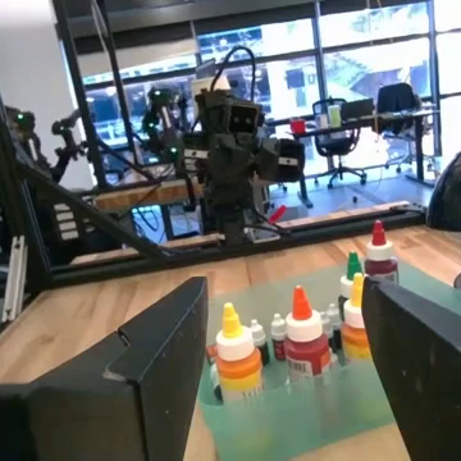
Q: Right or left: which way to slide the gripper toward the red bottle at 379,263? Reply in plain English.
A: Measured against the claw, the red bottle at 379,263 lies right.
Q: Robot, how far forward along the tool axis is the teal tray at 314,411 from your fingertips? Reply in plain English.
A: In the pointing direction, the distance still to close between the jaws and the teal tray at 314,411 is 141 mm.
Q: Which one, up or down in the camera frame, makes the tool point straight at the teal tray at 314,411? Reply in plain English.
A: To point straight at the teal tray at 314,411, the robot's hand shifts in its camera picture down.
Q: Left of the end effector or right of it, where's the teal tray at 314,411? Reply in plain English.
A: In this image, the teal tray at 314,411 sits on the gripper's right.
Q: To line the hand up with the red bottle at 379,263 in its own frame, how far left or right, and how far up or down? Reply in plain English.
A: To line the gripper up with the red bottle at 379,263 in its own frame, it should move 121 mm to the right and 133 mm down.
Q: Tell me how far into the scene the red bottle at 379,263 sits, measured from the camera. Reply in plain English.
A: In camera coordinates, the red bottle at 379,263 has a depth of 442 mm.
